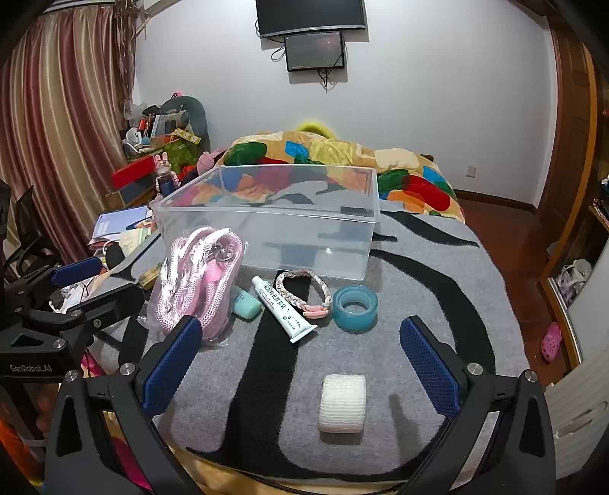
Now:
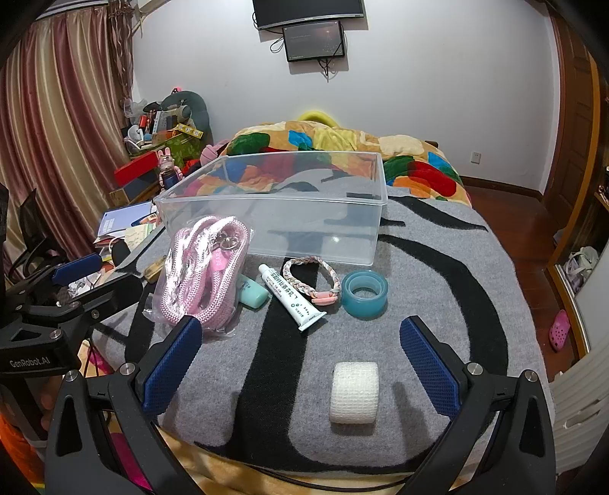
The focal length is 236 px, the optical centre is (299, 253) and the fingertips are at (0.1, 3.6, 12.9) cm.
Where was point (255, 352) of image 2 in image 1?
[247, 362]
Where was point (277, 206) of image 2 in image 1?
[271, 219]
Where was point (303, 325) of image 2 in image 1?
[295, 337]
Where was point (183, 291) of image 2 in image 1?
[178, 300]
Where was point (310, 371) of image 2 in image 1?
[300, 382]
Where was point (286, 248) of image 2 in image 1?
[279, 260]
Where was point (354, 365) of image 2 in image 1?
[343, 378]
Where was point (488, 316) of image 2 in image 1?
[476, 331]
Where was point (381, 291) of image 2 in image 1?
[371, 305]
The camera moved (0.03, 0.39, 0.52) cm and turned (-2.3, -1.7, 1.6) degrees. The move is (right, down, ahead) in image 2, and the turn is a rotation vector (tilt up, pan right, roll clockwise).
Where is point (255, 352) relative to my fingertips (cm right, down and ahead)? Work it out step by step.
Same point in image 1: (247, 362)
Lens distortion: small
Without the rotation = (247, 362) rotated by (2.3, 1.7, -1.6) degrees = (258, 351)
Disparity in x = 258 - 255 = 3 px, too small to triangulate
Depth by eye ~ 16.5 cm
Right of the camera ~ -3.3 cm
Down from the camera ~ 7.5 cm
From the fingertips = (right, down, depth) - fingertips = (-3.3, 7.5, 16.5) - (0.1, 3.6, 12.9) = (-3.4, 3.9, 3.6) cm
Is that point where the fingertips would close? no
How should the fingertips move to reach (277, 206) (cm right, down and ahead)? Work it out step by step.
Same point in image 1: (271, 219)
Lens distortion: small
Without the rotation = (271, 219) rotated by (2.3, 1.7, -1.6) degrees = (277, 210)
Disparity in y = 210 - 206 = 4 px, too small to triangulate
Depth by eye ~ 21.0 cm
Right of the camera = (x - centre x) * depth / focal length = (277 - 299) * 21.0 / 236 = -2.0 cm
Down from the camera = (y - centre y) * depth / focal length = (206 - 253) * 21.0 / 236 = -4.2 cm
From the fingertips = (right, down, depth) - fingertips = (-2.0, -4.2, 21.0) - (0.1, 3.6, 12.9) = (-2.1, -7.8, 8.1) cm
Is that point where the fingertips would close? no
